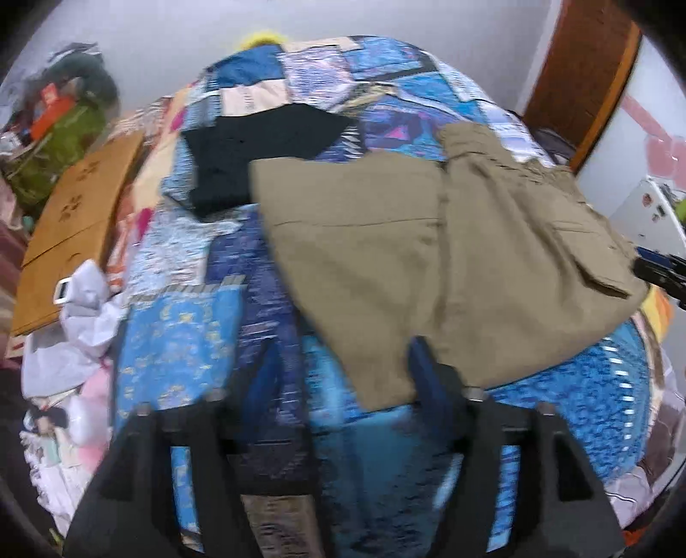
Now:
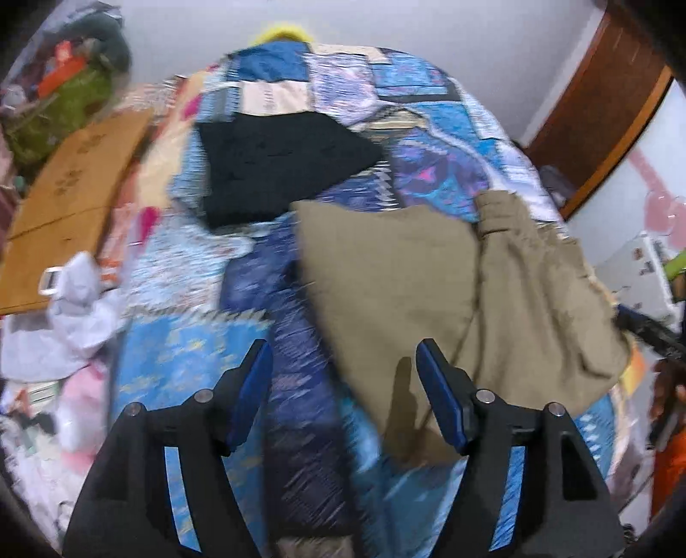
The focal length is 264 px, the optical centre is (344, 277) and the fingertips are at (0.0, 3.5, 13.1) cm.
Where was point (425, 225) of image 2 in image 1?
[385, 164]
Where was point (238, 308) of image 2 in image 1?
[222, 277]
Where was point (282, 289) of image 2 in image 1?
[261, 254]
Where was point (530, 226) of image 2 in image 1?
[501, 152]
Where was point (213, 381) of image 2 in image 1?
[201, 349]
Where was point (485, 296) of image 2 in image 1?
[448, 215]
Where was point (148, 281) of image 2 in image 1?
[145, 272]
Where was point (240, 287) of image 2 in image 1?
[223, 259]
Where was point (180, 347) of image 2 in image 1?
[171, 321]
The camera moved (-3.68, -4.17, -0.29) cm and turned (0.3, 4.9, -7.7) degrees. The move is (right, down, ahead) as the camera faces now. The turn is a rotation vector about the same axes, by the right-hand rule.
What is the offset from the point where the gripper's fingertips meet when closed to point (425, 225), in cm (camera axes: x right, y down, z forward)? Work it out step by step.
Same point in image 1: (385, 164)
Lens distortion: too large to triangulate
Estimated depth ≈ 19.2 cm
Right of the camera ≈ 6.1 cm
Down from the camera ≈ -4.0 cm
From the fingertips = (right, down, depth) - fingertips = (6.1, -4.0, 19.2) - (0.0, 3.5, 13.1) = (6.1, -7.5, 6.1) cm
Is that point where the fingertips would close? no
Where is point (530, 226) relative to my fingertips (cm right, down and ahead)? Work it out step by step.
Same point in image 1: (501, 152)
Lens distortion: too large to triangulate
Estimated depth ≈ 18.1 cm
Right of the camera ≈ 15.8 cm
Down from the camera ≈ -4.3 cm
From the fingertips = (right, down, depth) - fingertips = (15.8, -4.3, 18.1) - (0.0, 3.5, 13.1) = (15.8, -7.8, 5.0) cm
Is that point where the fingertips would close? no
